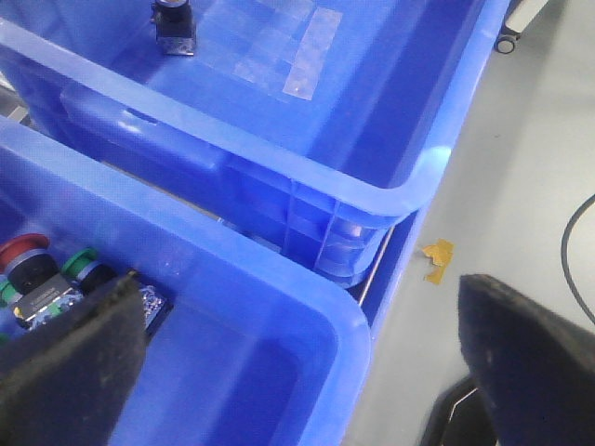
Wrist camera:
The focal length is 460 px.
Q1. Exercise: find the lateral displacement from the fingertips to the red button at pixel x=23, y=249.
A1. left 6.9 in

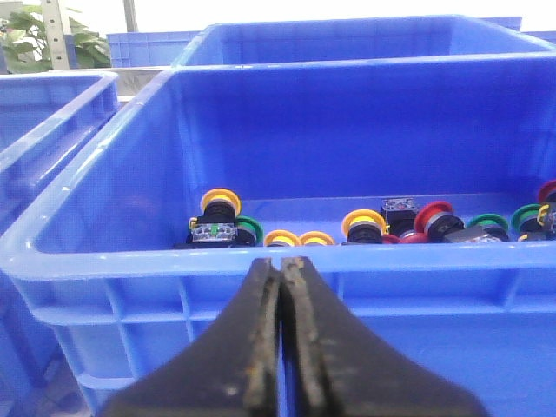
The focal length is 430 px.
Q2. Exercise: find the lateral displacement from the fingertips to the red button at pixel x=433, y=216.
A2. right 5.5 in

